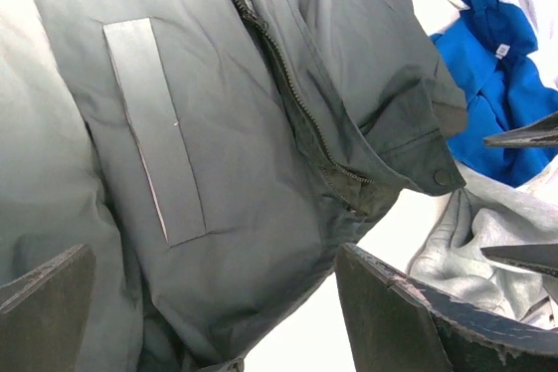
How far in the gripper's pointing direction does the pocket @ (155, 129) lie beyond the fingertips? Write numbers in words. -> Six inches
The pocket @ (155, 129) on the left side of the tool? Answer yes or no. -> Yes
